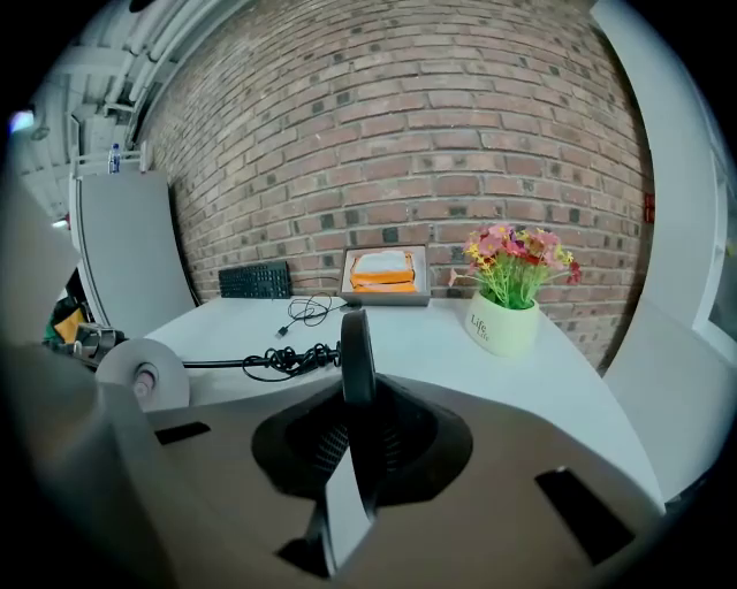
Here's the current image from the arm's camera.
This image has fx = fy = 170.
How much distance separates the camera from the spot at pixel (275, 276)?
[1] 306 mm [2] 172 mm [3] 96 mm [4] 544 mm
4
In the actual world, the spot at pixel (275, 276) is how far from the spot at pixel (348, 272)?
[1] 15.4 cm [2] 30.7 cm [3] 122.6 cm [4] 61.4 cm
2
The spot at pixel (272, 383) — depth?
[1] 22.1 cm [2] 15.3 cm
1
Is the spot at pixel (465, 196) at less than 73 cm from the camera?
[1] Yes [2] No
1
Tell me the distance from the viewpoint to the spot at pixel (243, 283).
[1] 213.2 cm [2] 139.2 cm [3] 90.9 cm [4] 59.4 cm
4
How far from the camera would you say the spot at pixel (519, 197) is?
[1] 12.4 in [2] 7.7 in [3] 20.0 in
1
